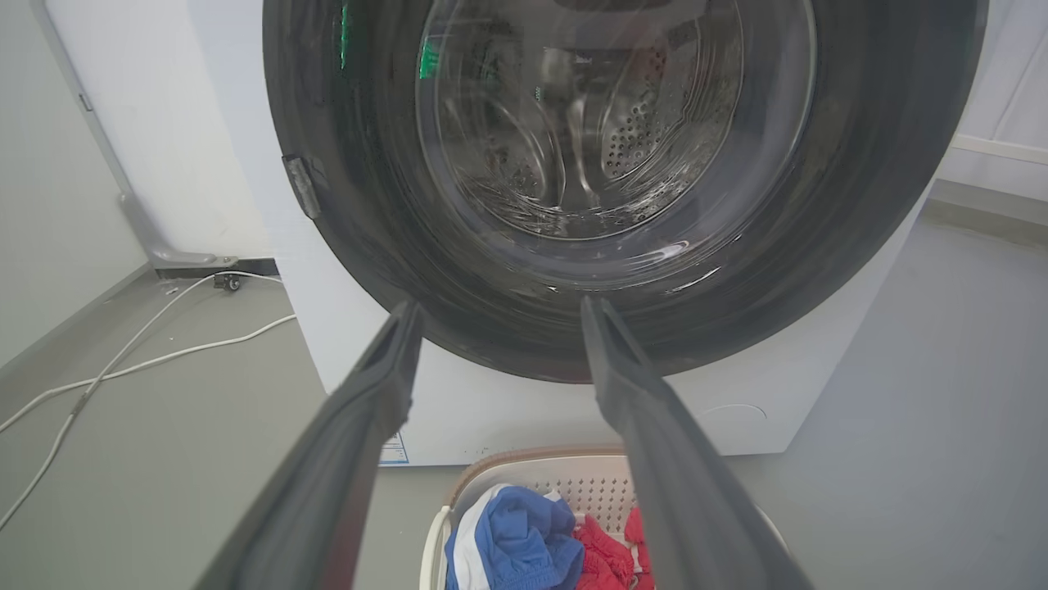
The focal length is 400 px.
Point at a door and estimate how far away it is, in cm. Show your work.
Position in the image: (360, 221)
Opposite edges: (295, 191), (921, 191)
Apparent span = 921 - 295 = 626 px
Real span ~ 48.1 cm
Depth = focal length * real span / apparent span = 400 * 48.1 / 626 = 30.7 cm
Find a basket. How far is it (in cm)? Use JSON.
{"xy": [573, 470], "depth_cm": 45.2}
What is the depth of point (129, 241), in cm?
93.2
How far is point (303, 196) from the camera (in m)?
0.302
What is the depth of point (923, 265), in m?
1.007
